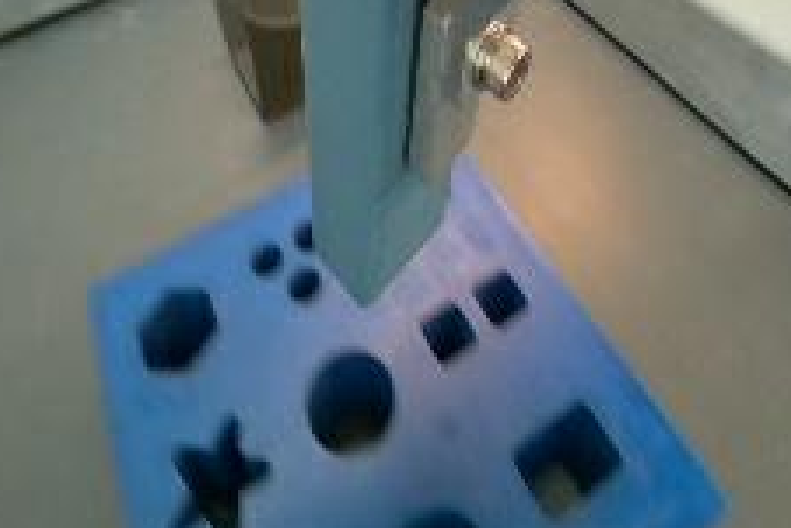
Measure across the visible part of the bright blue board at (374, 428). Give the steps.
Physical size ≈ 24.2 cm
Edges: (120, 470), (638, 385)
Size in the image = √((638 - 120)² + (470 - 385)²) = 525 px
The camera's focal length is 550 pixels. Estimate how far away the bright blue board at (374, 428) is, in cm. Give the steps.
Distance = focal length × physical size / size in the image = 550 × 24.2 / 525 = 25.4 cm
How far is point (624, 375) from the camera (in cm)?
25.9
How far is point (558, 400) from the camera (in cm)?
25.5
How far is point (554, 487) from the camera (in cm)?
28.0
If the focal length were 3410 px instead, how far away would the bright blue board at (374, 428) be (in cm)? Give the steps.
Distance = focal length × physical size / size in the image = 3410 × 24.2 / 525 = 157.2 cm
